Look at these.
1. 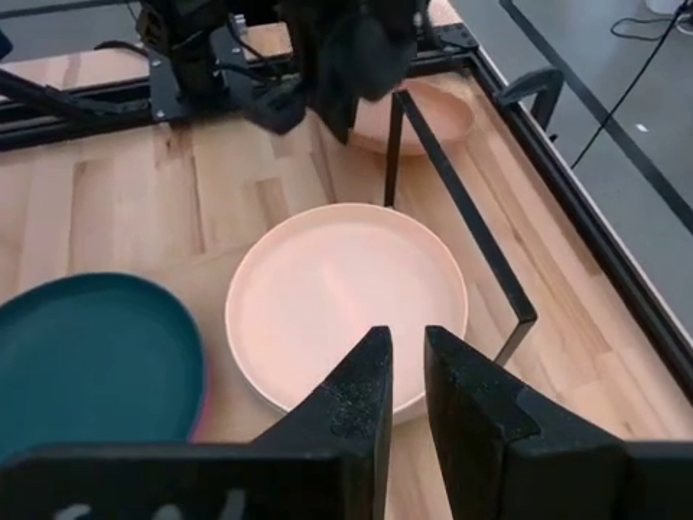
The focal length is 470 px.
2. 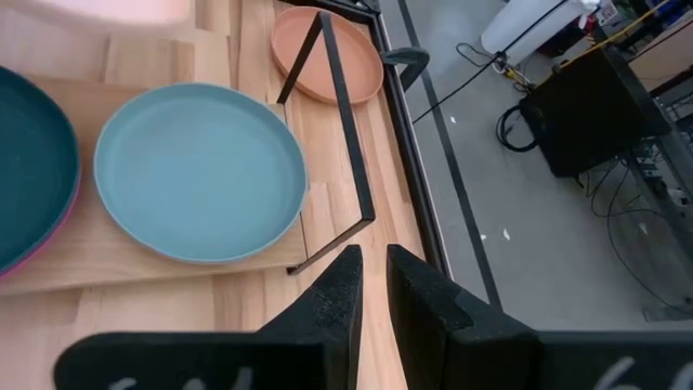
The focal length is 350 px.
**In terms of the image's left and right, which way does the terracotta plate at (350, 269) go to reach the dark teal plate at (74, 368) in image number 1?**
Left.

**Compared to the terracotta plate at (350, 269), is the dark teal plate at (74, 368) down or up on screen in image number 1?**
Down.

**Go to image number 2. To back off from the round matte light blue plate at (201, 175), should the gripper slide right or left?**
Right.

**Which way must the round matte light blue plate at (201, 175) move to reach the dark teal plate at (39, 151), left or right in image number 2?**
Left.

